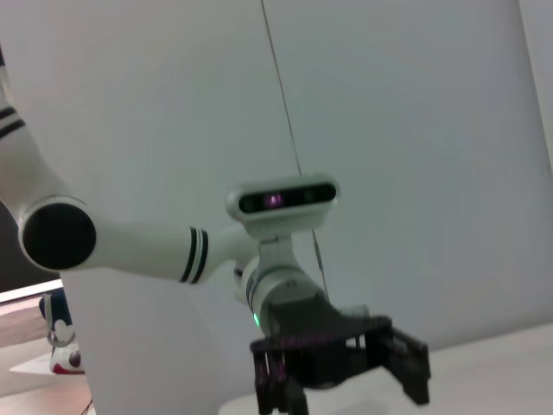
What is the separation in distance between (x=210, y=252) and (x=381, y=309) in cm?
39.4

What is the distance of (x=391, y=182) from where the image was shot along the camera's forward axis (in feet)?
2.691

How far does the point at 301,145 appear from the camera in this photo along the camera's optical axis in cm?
80.4

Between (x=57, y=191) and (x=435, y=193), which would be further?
(x=435, y=193)

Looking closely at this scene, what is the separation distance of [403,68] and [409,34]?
51 millimetres

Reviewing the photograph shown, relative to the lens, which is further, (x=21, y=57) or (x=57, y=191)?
(x=21, y=57)

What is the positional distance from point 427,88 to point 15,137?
0.582 metres

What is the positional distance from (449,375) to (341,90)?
1.441ft

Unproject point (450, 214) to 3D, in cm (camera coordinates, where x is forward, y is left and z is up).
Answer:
(83.2, -26.6, -1.0)

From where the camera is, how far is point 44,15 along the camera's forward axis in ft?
2.504

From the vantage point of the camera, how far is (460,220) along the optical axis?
2.736ft

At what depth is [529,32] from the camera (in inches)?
30.54

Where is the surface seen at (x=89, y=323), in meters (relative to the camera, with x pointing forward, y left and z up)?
(0.807, 0.295, -0.176)

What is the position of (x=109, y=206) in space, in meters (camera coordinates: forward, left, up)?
(0.793, 0.261, 0.004)

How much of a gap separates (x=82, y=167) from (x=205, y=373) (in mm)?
368

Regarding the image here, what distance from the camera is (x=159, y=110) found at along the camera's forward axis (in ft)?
2.579

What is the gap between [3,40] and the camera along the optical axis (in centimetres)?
76.1

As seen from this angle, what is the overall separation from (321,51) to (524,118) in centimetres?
33.2

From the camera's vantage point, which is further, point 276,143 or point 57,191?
point 276,143

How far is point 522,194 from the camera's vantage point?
835 mm

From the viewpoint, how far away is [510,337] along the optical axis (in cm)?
82.5
